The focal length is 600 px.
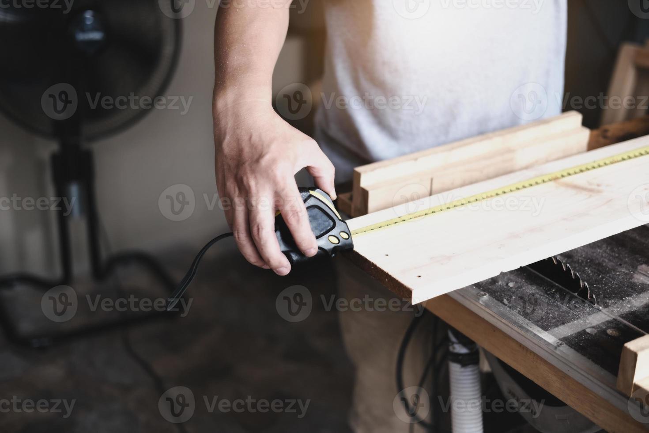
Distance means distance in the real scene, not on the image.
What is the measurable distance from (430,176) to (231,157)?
1.18ft

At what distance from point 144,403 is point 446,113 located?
1.42 metres

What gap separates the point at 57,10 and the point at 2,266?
1254 mm

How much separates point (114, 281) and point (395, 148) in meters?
1.76

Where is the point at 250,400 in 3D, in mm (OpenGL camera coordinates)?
(-245, -607, -1986)

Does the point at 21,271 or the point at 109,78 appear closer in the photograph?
the point at 109,78

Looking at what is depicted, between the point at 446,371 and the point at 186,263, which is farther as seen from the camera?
the point at 186,263

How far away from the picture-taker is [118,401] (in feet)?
6.47

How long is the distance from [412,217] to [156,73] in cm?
124

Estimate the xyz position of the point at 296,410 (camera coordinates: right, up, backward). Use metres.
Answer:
(-0.09, -0.63, -1.96)

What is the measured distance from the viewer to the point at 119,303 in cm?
244

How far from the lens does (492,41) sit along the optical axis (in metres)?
1.10

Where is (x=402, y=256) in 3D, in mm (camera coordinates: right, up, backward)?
(100, -52, -776)

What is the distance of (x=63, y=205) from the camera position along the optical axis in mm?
2059

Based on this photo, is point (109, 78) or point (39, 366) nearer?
point (109, 78)

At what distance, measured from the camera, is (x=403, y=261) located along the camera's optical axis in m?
0.77

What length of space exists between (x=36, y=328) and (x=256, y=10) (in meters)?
1.84

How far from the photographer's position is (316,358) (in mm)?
2189

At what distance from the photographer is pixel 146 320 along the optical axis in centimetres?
225

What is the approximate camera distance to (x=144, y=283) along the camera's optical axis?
2541 mm

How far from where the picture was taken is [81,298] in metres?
2.43

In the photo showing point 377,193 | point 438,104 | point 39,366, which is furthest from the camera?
point 39,366

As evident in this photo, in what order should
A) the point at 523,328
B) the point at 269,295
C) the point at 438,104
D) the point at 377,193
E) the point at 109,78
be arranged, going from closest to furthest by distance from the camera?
the point at 523,328, the point at 377,193, the point at 438,104, the point at 109,78, the point at 269,295
